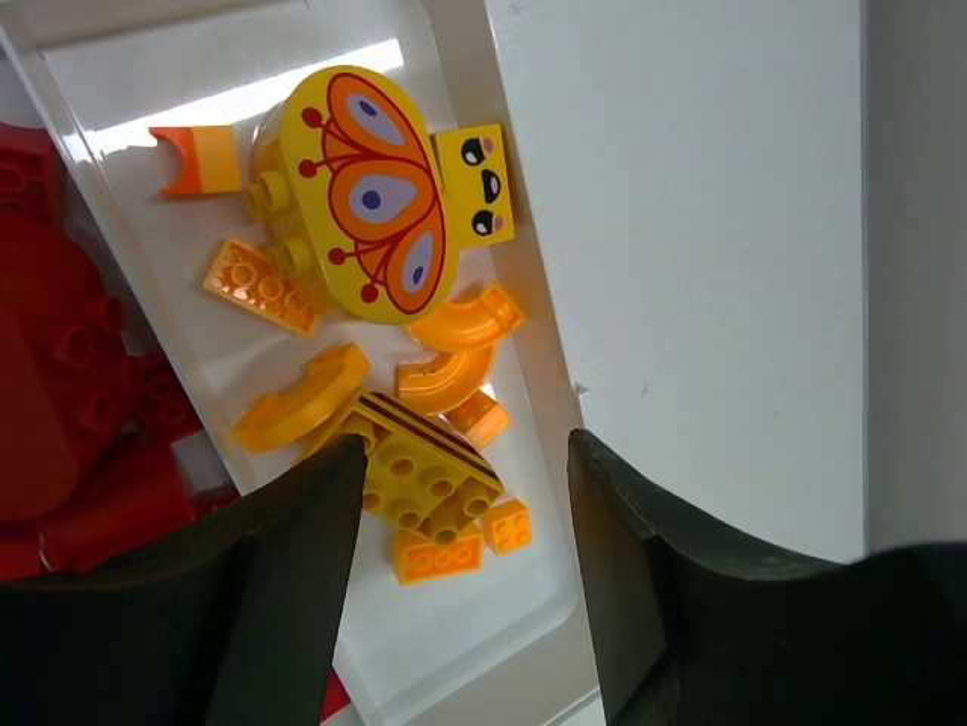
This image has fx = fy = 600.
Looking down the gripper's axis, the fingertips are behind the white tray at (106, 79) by 6.8 cm.
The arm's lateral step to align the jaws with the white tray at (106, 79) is 8.8 cm left.
